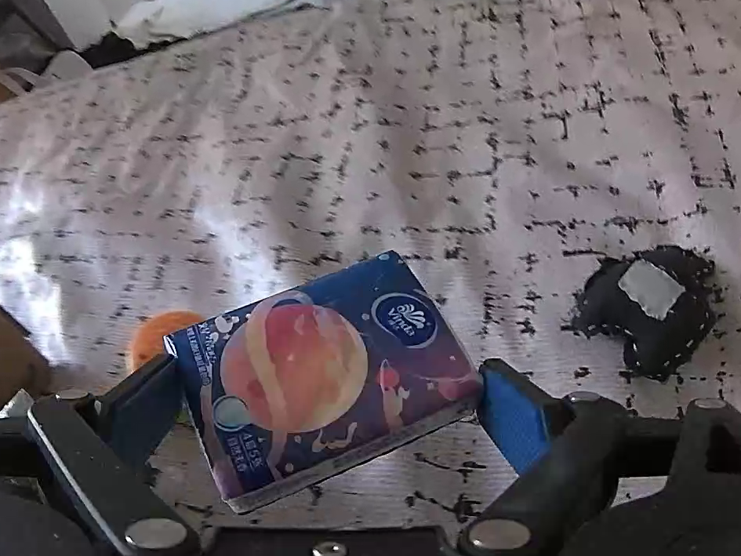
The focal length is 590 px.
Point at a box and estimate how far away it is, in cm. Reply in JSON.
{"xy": [302, 385], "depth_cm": 12.1}
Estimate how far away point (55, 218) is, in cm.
39.7
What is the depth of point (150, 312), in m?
0.31
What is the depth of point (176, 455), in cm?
23.7
